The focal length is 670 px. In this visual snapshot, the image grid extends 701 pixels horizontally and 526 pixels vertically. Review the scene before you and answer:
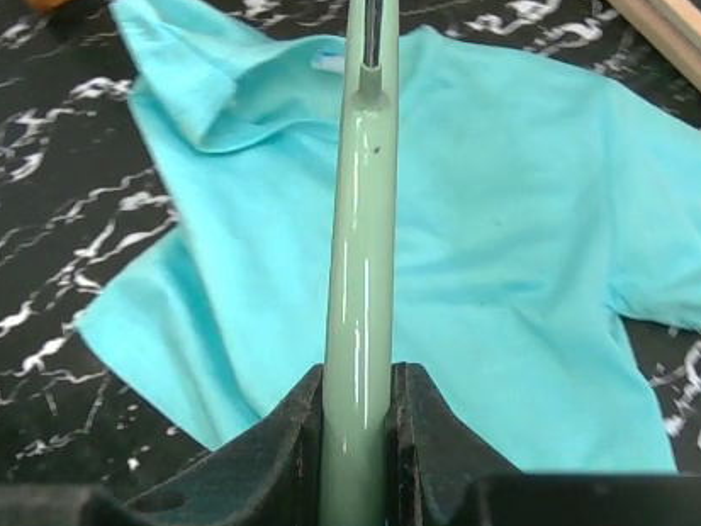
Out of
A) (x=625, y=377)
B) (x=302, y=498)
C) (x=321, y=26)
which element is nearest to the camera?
(x=302, y=498)

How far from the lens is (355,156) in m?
0.13

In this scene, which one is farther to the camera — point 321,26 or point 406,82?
point 321,26

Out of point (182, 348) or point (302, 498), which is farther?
point (182, 348)

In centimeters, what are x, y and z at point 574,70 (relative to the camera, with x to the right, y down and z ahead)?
(15.8, -13.5, 46.5)

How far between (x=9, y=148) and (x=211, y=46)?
219 mm

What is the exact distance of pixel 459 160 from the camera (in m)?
0.45

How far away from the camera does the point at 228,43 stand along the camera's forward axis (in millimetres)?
389

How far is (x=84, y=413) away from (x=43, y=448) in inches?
1.22

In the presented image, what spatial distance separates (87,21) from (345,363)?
51.7cm

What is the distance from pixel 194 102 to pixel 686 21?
320mm

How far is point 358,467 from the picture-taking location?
0.11 meters

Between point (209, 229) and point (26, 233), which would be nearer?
point (209, 229)

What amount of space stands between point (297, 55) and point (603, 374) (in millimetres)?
268

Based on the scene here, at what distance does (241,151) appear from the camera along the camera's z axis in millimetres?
415

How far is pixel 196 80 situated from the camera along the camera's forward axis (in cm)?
36.7

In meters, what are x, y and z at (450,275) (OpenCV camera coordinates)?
(0.064, 0.008, 0.419)

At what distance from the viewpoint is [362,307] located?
0.12 m

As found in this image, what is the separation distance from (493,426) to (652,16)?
0.32m

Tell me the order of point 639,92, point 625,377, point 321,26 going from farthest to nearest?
point 321,26, point 639,92, point 625,377

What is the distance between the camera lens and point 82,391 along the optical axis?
1.395 feet

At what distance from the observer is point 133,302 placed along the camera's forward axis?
42.9 cm

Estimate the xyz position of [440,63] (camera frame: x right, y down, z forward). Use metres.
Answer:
(0.065, -0.142, 0.480)
